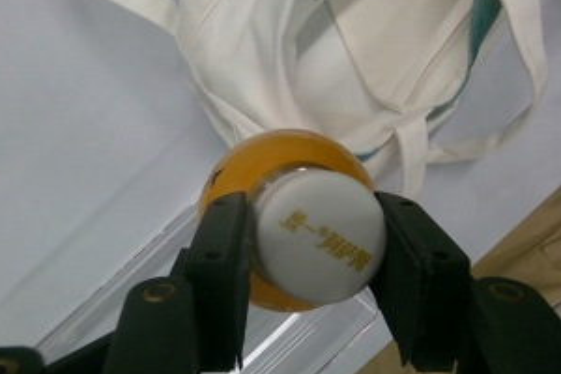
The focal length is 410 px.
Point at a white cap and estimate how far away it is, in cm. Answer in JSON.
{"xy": [322, 232], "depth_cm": 9.2}
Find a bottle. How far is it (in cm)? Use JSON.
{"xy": [302, 178], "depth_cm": 9.2}
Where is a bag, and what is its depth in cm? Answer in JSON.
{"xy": [335, 55], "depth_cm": 36.6}
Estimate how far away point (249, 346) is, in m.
0.37
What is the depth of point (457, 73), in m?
0.29
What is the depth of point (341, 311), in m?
0.37
